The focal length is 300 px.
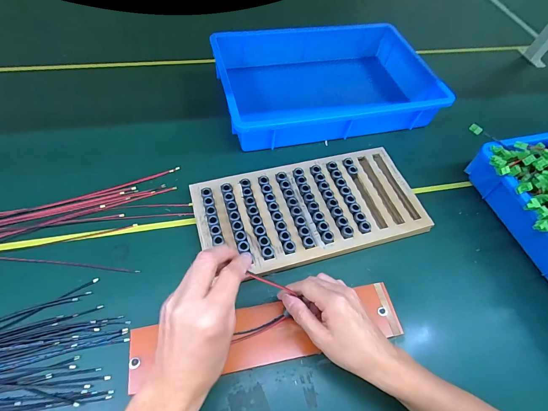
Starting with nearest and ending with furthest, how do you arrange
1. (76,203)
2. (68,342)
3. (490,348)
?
(68,342)
(490,348)
(76,203)

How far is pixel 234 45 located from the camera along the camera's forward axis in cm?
65.5

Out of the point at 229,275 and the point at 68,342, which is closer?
the point at 229,275

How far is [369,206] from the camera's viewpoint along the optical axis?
0.494m

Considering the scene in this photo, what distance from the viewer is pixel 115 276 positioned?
0.420m

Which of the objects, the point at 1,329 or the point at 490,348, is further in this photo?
the point at 490,348

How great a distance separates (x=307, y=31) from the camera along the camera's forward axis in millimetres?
687

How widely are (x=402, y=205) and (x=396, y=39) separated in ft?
1.356

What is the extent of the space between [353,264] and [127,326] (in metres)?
0.321

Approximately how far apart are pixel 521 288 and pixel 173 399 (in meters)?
0.500

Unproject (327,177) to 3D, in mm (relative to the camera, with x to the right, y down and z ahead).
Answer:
(90, -47, 510)

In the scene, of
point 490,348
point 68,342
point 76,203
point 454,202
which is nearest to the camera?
point 68,342

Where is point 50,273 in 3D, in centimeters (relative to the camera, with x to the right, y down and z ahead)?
(-30.5, 9.3, 41.3)

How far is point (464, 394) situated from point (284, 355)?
201 mm

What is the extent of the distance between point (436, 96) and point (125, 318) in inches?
25.90

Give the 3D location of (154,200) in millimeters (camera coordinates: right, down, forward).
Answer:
(-198, -9, 498)

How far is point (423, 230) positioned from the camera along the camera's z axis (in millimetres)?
487

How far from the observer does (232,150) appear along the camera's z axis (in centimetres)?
55.9

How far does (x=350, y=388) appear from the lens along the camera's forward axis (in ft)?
1.199

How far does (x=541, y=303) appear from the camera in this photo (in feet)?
1.456

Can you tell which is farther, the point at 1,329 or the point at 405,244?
the point at 405,244

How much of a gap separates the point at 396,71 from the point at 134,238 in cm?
65.2

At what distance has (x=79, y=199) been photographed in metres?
0.486
